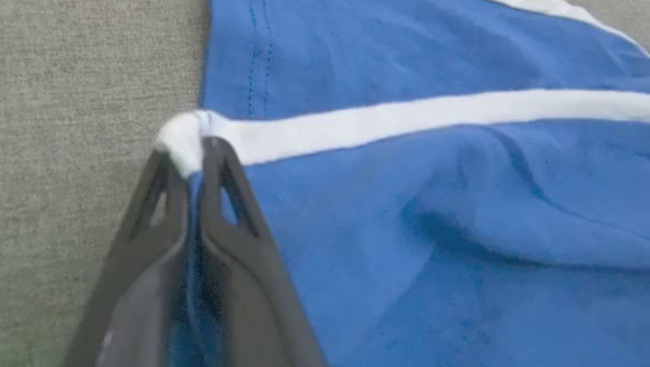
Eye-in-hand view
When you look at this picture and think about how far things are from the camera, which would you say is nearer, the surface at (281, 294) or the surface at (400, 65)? the surface at (281, 294)
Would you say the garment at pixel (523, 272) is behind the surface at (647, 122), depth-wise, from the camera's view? no
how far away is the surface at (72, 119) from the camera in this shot 13.0 cm
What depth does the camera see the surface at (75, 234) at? 12.1 cm
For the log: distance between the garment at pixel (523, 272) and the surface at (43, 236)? 13.0 cm
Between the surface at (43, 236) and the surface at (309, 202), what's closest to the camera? the surface at (43, 236)
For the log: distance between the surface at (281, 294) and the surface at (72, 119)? 8.6 cm
